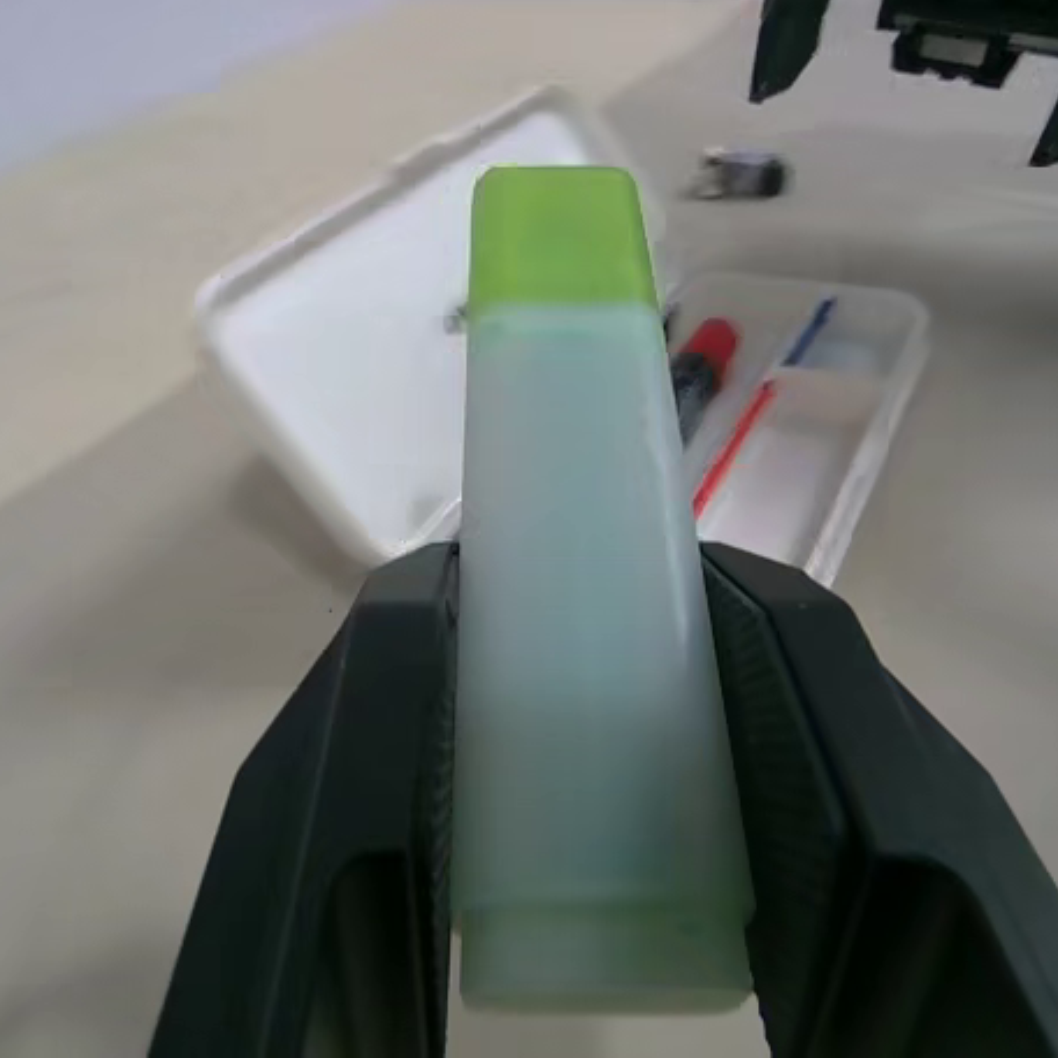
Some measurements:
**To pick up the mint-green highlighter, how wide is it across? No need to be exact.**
23 millimetres.

